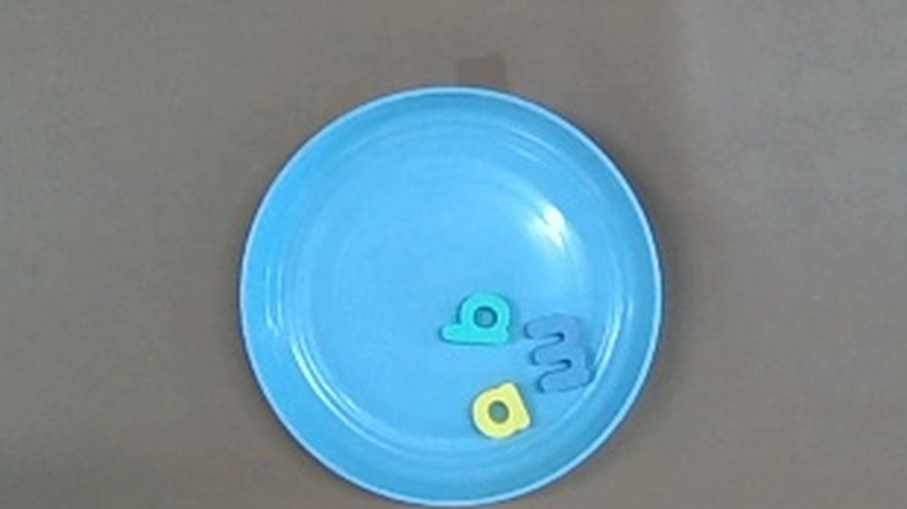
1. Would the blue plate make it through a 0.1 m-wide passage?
no
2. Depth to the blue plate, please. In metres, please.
0.550 m
